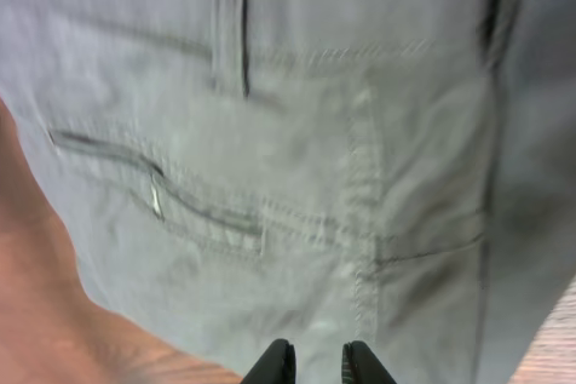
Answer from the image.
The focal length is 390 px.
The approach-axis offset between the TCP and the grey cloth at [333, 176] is 8.6 centimetres.
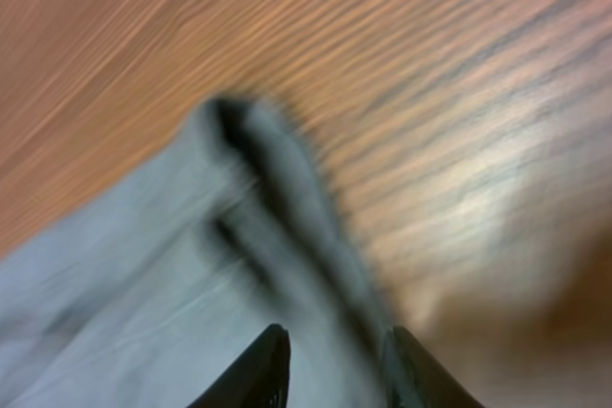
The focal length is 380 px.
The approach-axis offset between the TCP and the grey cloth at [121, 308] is 9.3 centimetres.
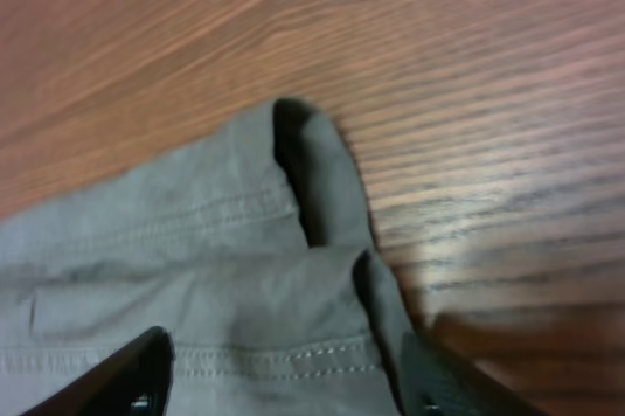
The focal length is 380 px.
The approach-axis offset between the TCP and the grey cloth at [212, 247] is 6.5 centimetres.
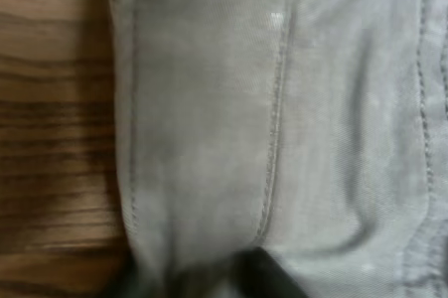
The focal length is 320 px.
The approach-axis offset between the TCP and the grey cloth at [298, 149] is 2.8 centimetres.
